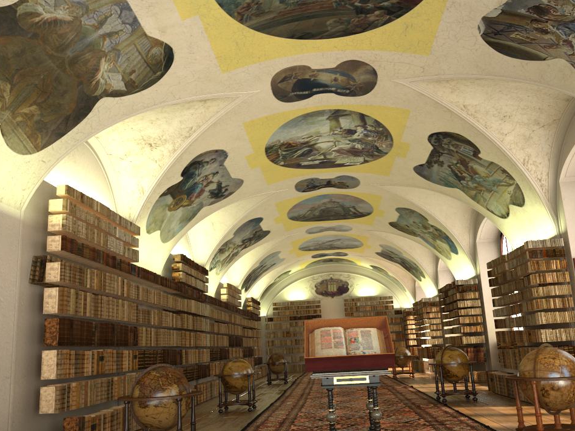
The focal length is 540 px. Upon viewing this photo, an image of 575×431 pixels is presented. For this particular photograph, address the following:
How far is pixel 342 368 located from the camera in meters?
7.49

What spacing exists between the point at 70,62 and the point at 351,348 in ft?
20.5

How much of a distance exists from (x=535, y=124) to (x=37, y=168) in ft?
35.5

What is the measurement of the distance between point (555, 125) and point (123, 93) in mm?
9721

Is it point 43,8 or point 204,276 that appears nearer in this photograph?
point 43,8

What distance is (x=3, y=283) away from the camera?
8.84m

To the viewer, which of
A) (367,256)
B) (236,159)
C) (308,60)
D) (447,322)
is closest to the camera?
(308,60)

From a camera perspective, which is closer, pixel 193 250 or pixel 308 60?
pixel 308 60

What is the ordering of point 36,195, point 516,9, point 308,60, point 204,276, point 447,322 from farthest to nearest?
point 447,322 > point 204,276 > point 308,60 > point 36,195 > point 516,9

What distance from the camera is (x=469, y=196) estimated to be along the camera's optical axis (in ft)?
55.4

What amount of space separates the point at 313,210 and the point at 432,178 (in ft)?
23.8

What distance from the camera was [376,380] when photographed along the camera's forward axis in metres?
7.53

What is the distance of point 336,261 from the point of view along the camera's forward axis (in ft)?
125

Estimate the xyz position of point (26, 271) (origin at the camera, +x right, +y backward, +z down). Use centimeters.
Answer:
(-469, -971, 101)

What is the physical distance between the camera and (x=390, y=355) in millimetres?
7352

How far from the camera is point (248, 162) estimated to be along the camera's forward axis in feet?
53.3

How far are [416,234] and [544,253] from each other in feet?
37.9

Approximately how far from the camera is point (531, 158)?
13222 millimetres

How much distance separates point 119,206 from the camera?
14.1 m

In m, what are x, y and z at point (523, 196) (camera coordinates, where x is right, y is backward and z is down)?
(6.23, -14.17, -0.51)

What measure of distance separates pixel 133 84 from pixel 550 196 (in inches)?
402

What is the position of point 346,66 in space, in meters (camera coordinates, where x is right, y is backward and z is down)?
(1.27, -11.77, -3.23)
